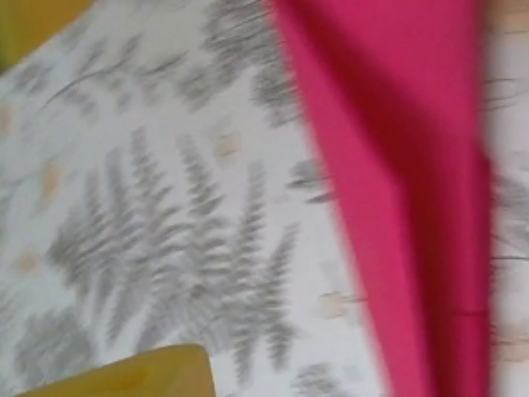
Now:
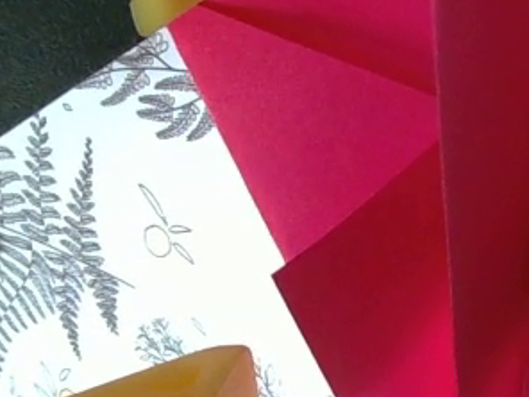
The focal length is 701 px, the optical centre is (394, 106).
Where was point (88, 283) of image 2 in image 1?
[264, 330]
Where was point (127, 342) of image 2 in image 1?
[285, 380]
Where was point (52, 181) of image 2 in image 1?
[252, 251]
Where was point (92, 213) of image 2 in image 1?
[280, 279]
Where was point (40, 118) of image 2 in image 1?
[252, 204]
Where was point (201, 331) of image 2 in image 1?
[349, 378]
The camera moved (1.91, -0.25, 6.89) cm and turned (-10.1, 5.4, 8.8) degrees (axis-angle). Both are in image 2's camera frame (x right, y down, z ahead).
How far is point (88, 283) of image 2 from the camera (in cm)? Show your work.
Same point in image 1: (264, 330)
Lens distortion: small
Without the rotation = (264, 330) rotated by (10.1, -5.4, -8.8) degrees = (227, 225)
Parallax in x = 227 - 88 = 139 px
Pixels from centre = 227 - 394 = -167 px
Depth = (focal length × move right - pixels from centre × move ahead) / parallax = (701 × 1.91 - (-167) × 6.89) / 139 = (1338.91 - (-1150.63)) / 139 = 2489.54 / 139 = 17.9 cm
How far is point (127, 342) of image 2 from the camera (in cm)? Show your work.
Same point in image 1: (285, 380)
Lens distortion: small
Without the rotation = (285, 380) rotated by (10.1, -5.4, -8.8) degrees = (257, 267)
Parallax in x = 257 - 127 = 130 px
Pixels from centre = 257 - 394 = -137 px
Depth = (focal length × move right - pixels from centre × move ahead) / parallax = (701 × 1.91 - (-137) × 6.89) / 130 = (1338.91 - (-943.93)) / 130 = 2282.84 / 130 = 17.6 cm
